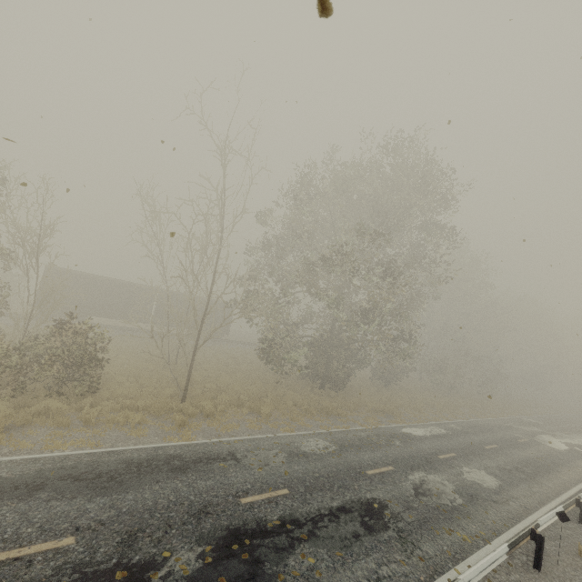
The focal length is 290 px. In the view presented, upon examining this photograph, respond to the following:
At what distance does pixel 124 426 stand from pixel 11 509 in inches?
197

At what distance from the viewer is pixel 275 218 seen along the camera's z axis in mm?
24328

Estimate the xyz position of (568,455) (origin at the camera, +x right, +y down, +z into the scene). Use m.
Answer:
(17.38, 10.27, 18.20)

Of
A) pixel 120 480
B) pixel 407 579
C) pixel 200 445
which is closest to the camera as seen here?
pixel 407 579

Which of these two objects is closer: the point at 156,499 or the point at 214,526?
the point at 214,526

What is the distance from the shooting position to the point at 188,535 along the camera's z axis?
616cm

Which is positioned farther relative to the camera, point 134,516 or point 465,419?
point 465,419

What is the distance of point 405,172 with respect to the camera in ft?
66.3

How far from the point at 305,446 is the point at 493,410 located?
27070 millimetres

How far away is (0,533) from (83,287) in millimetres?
25889

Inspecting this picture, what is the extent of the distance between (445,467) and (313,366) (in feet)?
38.0

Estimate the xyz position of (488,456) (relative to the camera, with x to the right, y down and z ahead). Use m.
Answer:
(10.14, 8.46, 14.92)

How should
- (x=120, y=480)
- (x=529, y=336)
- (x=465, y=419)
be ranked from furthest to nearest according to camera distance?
(x=529, y=336) → (x=465, y=419) → (x=120, y=480)

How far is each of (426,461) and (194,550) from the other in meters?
10.5

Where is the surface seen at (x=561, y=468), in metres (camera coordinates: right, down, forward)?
(14.34, 9.43, 15.43)

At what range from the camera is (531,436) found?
2103 cm

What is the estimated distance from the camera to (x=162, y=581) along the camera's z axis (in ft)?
16.6

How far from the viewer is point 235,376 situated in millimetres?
21312

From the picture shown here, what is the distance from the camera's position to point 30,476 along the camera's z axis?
7.00 m

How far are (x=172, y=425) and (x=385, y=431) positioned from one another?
35.7ft

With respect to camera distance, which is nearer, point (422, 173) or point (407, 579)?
point (407, 579)

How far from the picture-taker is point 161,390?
49.8 feet

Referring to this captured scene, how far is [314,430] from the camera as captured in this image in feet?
46.8
